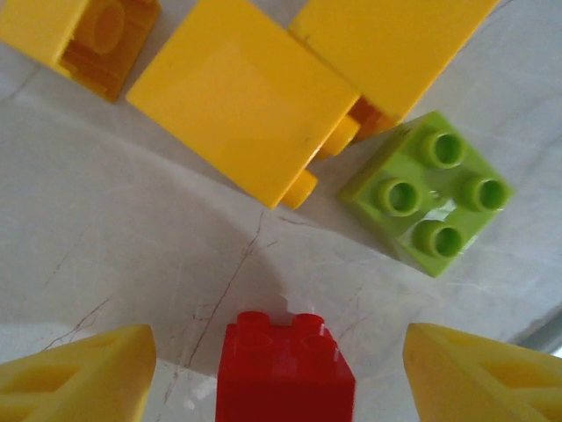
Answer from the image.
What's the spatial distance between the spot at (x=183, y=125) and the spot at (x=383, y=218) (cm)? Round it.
The distance is about 5 cm.
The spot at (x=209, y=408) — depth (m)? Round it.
Looks like 0.11 m.
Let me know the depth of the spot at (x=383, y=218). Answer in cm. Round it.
9 cm from the camera.
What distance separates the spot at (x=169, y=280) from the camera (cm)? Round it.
Looks like 10 cm.
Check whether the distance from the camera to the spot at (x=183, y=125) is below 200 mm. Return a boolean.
true
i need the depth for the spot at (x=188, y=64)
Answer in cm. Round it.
Approximately 7 cm.
